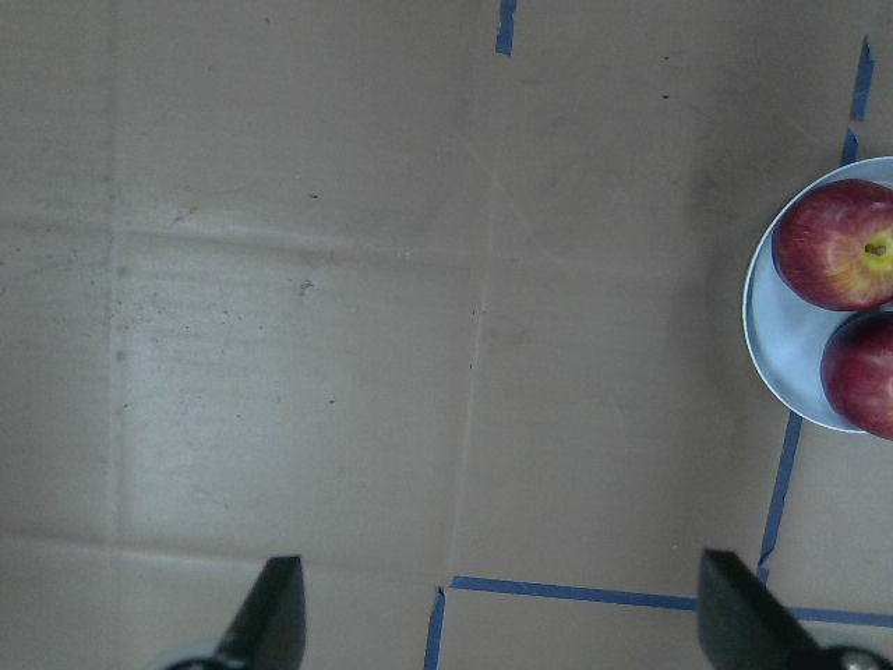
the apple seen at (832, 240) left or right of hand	right
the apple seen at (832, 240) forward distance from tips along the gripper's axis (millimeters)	225
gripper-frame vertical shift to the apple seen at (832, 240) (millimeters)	88 up
